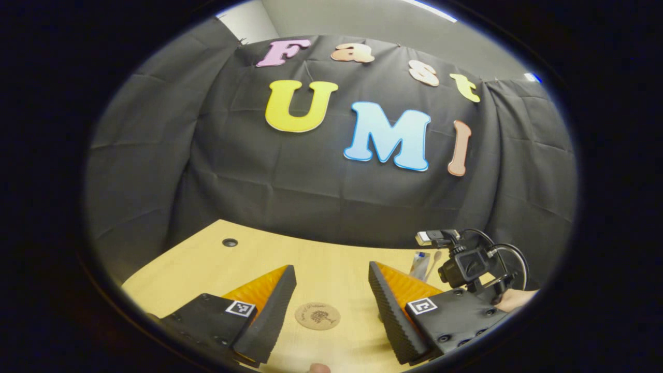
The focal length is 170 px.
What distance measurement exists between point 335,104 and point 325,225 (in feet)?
2.29

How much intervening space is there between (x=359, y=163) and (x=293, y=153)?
1.049ft

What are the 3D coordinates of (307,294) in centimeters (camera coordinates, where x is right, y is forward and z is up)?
(-5.9, 32.2, -29.5)

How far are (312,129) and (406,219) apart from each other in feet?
2.30

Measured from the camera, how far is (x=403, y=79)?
689mm

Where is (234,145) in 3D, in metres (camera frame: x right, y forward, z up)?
(-0.508, 0.719, 0.255)

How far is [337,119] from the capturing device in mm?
745

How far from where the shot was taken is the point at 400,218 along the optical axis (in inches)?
30.54

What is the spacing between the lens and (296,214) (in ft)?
2.54

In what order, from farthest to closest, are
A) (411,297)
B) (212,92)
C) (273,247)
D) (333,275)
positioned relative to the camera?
1. (212,92)
2. (273,247)
3. (333,275)
4. (411,297)

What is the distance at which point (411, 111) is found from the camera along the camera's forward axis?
2.331ft

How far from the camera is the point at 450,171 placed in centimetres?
72.6

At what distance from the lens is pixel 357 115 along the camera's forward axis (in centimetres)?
74.2

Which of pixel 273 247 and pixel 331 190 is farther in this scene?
pixel 331 190

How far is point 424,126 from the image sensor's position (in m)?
0.71

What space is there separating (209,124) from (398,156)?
1.09 metres

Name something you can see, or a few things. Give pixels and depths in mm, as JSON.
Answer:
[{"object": "desk", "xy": [321, 259], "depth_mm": 522}]
